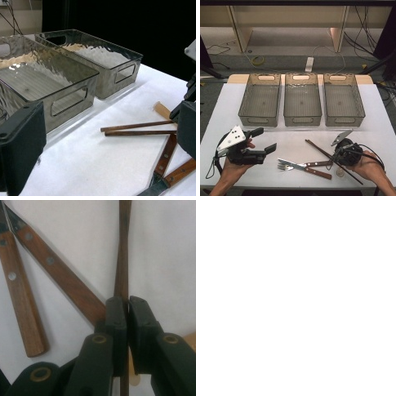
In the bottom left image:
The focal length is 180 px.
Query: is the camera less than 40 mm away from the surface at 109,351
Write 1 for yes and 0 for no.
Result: 0
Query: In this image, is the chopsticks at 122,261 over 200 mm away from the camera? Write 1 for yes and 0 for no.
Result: 0
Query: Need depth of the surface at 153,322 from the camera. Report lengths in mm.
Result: The surface at 153,322 sits about 73 mm away.
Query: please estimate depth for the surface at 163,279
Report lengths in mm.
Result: Around 140 mm.
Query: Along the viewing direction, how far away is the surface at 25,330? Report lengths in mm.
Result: 130 mm.
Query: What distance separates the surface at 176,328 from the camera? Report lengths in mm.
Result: Roughly 133 mm from the viewpoint.
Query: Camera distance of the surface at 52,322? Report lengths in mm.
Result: Somewhere near 140 mm.
